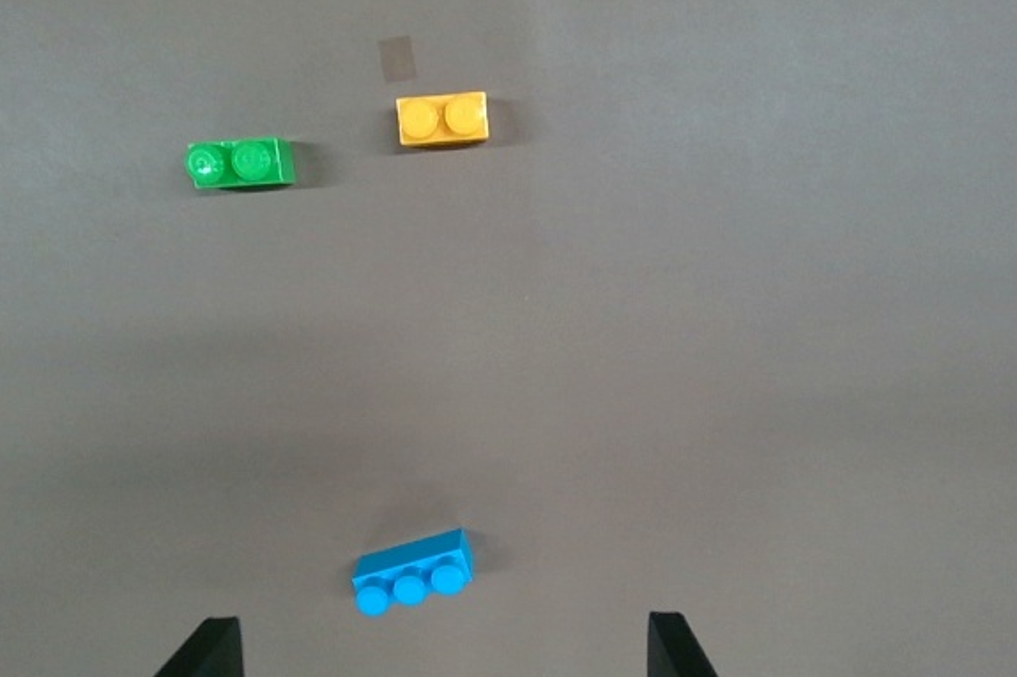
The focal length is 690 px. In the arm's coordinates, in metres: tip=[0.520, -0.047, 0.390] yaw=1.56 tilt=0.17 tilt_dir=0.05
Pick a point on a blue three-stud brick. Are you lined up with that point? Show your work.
Blue three-stud brick: at (412, 571)
Spot straight below the gripper: (472, 319)
Offset right in the picture ≈ -0.054 m
Offset up in the picture ≈ -0.199 m
Picture right, in the arm's axes = (cos(yaw), sin(yaw)) = (cos(1.56), sin(1.56)) = (0.011, 1.000)
Picture up, in the arm's axes = (-sin(yaw), cos(yaw)) = (-1.000, 0.011)
Move = offset right × picture right + offset up × picture up = -0.054 × (0.011, 1.000) + (-0.199) × (-1.000, 0.011) = (0.198, -0.056) m
New position = tip + move = (0.520, -0.047) + (0.198, -0.056) = (0.718, -0.103) m
Distance to move = √(0.198² + (-0.056)²) = 0.206 m
Lined up (within 0.02 m)? 0.206 ≥ 0.02, so no
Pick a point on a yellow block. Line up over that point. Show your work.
Yellow block: at (441, 121)
Spot straight below the gripper: (472, 319)
Offset right in the picture ≈ -0.018 m
Offset up in the picture ≈ 0.148 m
Picture right, in the arm's axes = (cos(yaw), sin(yaw)) = (cos(1.56), sin(1.56)) = (0.011, 1.000)
Picture up, in the arm's axes = (-sin(yaw), cos(yaw)) = (-1.000, 0.011)
Move = offset right × picture right + offset up × picture up = -0.018 × (0.011, 1.000) + 0.148 × (-1.000, 0.011) = (-0.148, -0.016) m
New position = tip + move = (0.520, -0.047) + (-0.148, -0.016) = (0.372, -0.063) m
Distance to move = √((-0.148)² + (-0.016)²) = 0.149 m
Lined up already (within 0.02 m)? 0.149 ≥ 0.02, so no
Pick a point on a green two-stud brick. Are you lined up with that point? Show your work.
Green two-stud brick: at (241, 163)
Spot straight below the gripper: (472, 319)
Offset right in the picture ≈ -0.156 m
Offset up in the picture ≈ 0.122 m
Picture right, in the arm's axes = (cos(yaw), sin(yaw)) = (cos(1.56), sin(1.56)) = (0.011, 1.000)
Picture up, in the arm's axes = (-sin(yaw), cos(yaw)) = (-1.000, 0.011)
Move = offset right × picture right + offset up × picture up = -0.156 × (0.011, 1.000) + 0.122 × (-1.000, 0.011) = (-0.124, -0.155) m
New position = tip + move = (0.520, -0.047) + (-0.124, -0.155) = (0.396, -0.202) m
Distance to move = √((-0.124)² + (-0.155)²) = 0.198 m
Lined up (within 0.02 m)? 0.198 ≥ 0.02, so no
